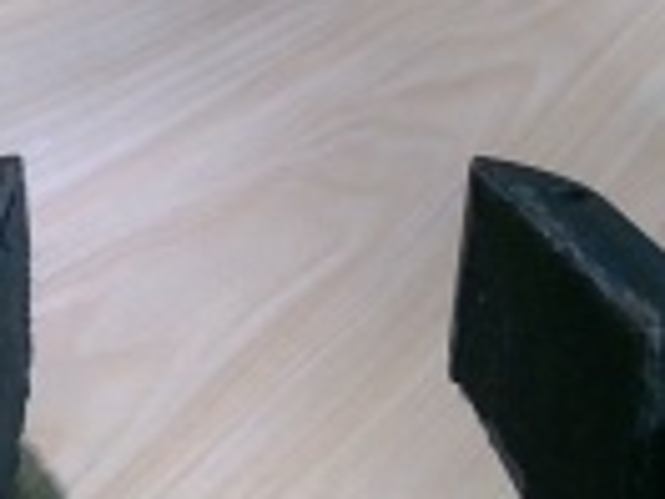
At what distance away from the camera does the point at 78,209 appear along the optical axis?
0.30 m

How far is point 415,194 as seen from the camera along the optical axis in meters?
0.36

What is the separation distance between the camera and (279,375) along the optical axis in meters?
0.31

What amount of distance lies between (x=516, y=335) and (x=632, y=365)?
0.059ft

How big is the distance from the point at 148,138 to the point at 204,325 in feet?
0.20

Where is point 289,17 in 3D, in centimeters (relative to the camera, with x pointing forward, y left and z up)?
(37.9, 1.6, 8.1)

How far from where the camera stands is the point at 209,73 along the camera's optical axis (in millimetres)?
350

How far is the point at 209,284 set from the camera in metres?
0.31

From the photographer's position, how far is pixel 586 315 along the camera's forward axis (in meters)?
0.08

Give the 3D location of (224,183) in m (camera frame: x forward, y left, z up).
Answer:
(0.331, 0.034, 0.020)

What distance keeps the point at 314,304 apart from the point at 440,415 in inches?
1.87

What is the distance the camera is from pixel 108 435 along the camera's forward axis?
275 mm

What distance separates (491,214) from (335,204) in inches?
9.81

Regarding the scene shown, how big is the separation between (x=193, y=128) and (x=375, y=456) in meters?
0.11

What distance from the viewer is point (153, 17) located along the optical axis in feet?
1.15

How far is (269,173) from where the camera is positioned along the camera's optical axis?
341 millimetres

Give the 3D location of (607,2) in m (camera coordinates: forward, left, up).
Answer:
(0.470, -0.111, 0.103)
